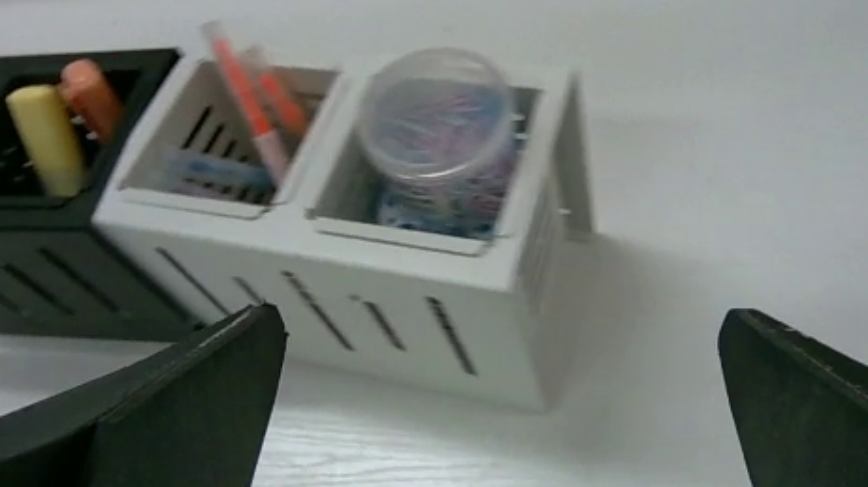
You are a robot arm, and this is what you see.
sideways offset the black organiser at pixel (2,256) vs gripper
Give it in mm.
Left 222 millimetres.
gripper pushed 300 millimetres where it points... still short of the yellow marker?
No.
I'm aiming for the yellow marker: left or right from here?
Left.
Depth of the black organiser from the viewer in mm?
328 millimetres.
